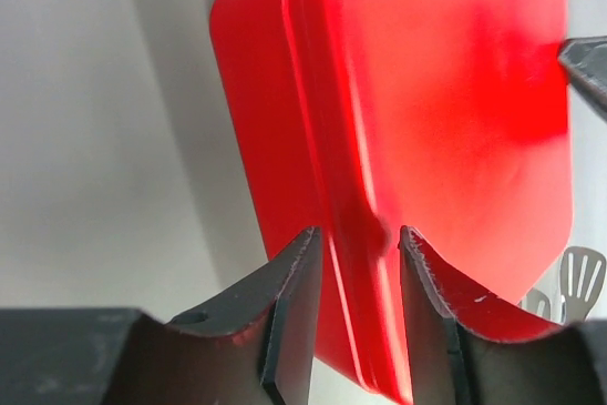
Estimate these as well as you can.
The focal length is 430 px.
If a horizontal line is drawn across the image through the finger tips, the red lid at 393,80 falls above it.
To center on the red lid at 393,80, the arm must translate right.
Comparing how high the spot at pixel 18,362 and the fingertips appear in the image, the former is lower.
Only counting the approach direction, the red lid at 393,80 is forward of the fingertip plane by 3.9 cm.
